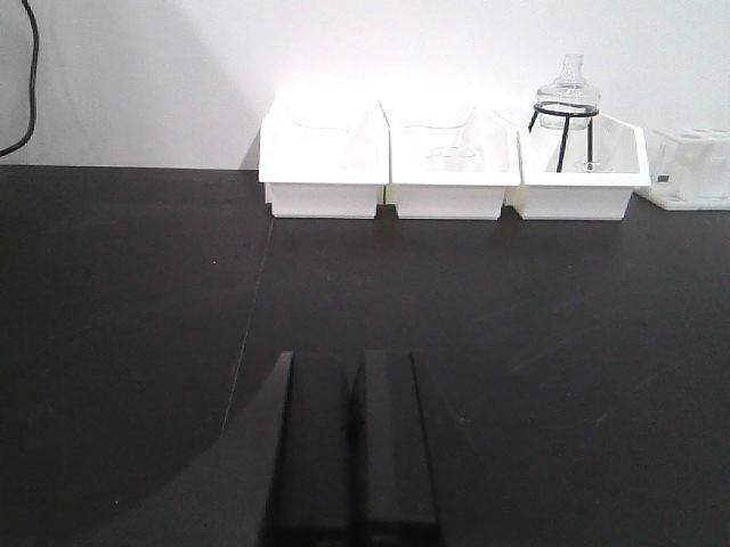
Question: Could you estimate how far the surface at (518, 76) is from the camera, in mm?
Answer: The surface at (518, 76) has a depth from the camera of 839 mm.

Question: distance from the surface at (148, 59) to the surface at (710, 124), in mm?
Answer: The Euclidean distance from the surface at (148, 59) to the surface at (710, 124) measures 853 mm.

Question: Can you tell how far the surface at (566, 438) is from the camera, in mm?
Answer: The surface at (566, 438) appears at a camera distance of 358 mm.

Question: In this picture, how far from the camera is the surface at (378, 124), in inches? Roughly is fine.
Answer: The depth of the surface at (378, 124) is 27 in.

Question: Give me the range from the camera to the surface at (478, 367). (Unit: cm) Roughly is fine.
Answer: In camera coordinates, the surface at (478, 367) has a depth of 42 cm.

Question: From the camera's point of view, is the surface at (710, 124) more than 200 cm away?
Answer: no

